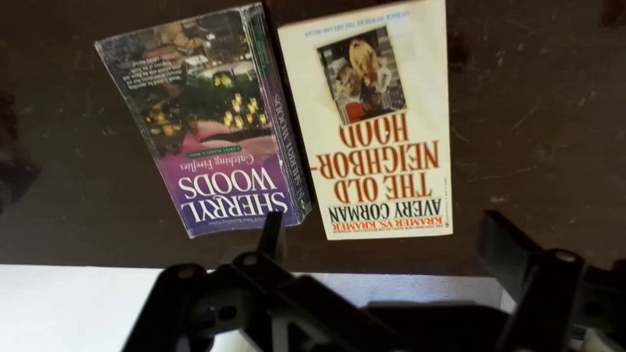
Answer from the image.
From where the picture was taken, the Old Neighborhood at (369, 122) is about 26 cm away.
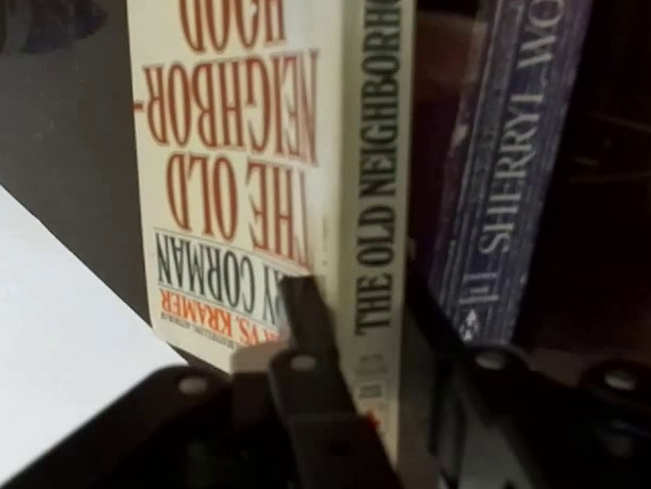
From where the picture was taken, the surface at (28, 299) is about 80 cm away.
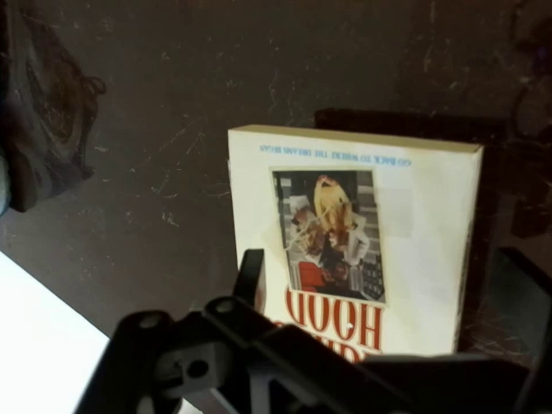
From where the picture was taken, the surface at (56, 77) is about 35 cm away.
